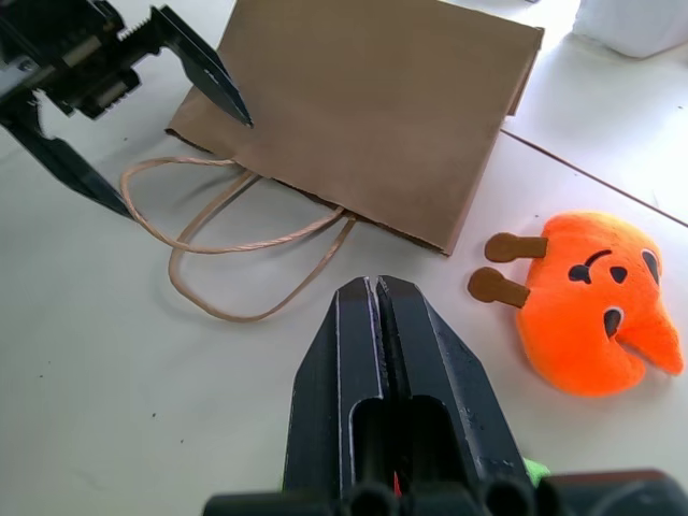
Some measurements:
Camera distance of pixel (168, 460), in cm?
18.3

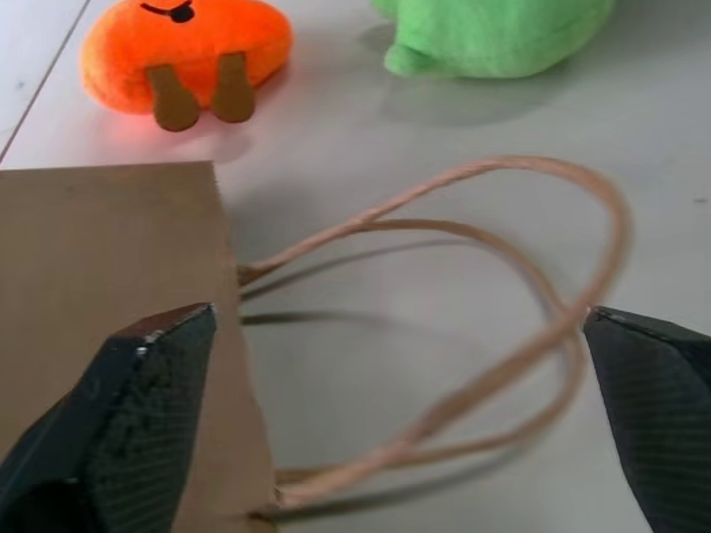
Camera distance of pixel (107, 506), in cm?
5.9

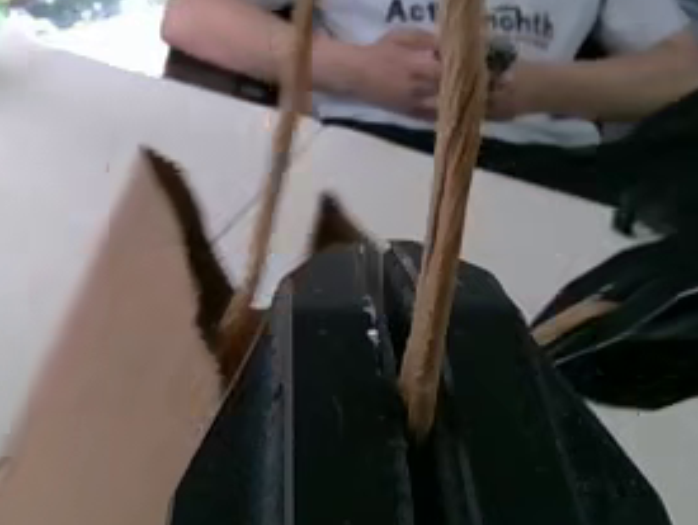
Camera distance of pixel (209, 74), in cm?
109.8

